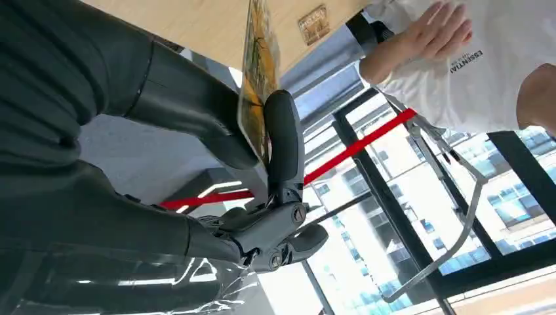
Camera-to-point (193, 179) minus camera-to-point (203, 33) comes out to 2.90 m.
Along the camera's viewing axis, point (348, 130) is 3.81 m out.
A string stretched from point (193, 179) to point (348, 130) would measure 2.09 m.
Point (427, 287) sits 3.26 m from the camera.
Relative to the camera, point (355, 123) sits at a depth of 3.96 m.
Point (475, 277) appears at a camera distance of 3.05 m.
